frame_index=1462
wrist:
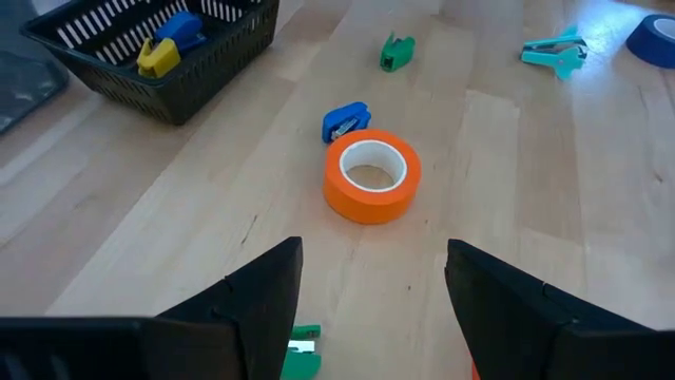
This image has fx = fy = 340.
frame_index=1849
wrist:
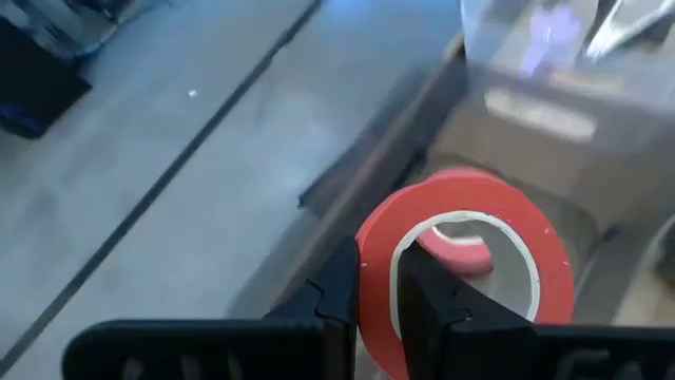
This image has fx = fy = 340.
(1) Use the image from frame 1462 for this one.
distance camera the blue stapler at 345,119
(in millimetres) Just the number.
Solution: 251
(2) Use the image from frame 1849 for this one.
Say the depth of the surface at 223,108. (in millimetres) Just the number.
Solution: 1679
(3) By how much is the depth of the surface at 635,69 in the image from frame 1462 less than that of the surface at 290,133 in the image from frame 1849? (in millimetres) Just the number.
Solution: 1126
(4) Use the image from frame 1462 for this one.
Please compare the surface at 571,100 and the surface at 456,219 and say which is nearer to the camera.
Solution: surface at 456,219
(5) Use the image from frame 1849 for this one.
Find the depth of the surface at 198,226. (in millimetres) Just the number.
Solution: 1398
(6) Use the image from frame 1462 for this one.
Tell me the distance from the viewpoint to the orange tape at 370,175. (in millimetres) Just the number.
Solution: 244
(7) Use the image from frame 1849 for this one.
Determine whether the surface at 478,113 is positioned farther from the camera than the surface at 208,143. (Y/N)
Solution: N
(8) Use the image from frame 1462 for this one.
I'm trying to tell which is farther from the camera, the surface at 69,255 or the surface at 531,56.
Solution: surface at 531,56
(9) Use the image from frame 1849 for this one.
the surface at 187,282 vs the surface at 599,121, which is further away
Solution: surface at 187,282
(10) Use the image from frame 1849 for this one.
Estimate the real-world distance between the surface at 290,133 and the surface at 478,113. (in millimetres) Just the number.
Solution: 1270
